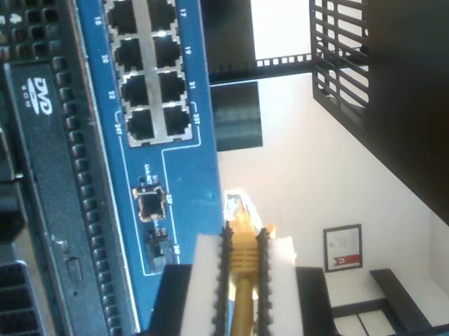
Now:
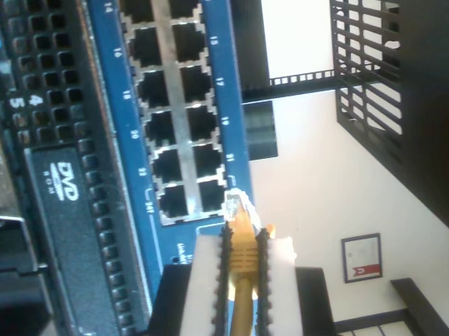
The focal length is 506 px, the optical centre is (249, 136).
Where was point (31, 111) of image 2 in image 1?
[11, 29]
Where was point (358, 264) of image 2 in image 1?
[339, 254]
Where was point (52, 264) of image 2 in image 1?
[28, 175]
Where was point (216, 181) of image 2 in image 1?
[179, 107]
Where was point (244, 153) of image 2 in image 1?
[205, 82]
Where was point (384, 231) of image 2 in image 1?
[365, 222]
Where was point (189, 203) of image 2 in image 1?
[155, 126]
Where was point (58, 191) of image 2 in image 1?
[34, 105]
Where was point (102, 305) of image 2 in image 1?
[73, 215]
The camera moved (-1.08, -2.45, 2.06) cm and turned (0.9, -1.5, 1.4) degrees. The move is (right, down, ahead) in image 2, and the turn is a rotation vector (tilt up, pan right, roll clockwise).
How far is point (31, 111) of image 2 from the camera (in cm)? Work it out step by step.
Same point in image 1: (11, 29)
Lens distortion: small
Without the rotation = (11, 29) rotated by (-0.9, 1.5, -1.4) degrees = (25, 44)
Disparity in y = 44 - 111 = -67 px
Pixels from centre = 44 - 136 = -92 px
Depth = (focal length × move down - pixels from centre × move ahead) / disparity = (506 × (-2.45) - (-92) × 2.06) / (-67) = (-1239.7 - (-189.52)) / (-67) = -1050.18 / (-67) = 15.7 cm
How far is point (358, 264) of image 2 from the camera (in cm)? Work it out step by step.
Same point in image 1: (339, 254)
Lens distortion: small
Without the rotation = (339, 254) rotated by (-0.9, 1.5, -1.4) degrees = (356, 261)
Disparity in y = 261 - 264 = -3 px, too small to triangulate
Depth by eye ≈ 414.8 cm
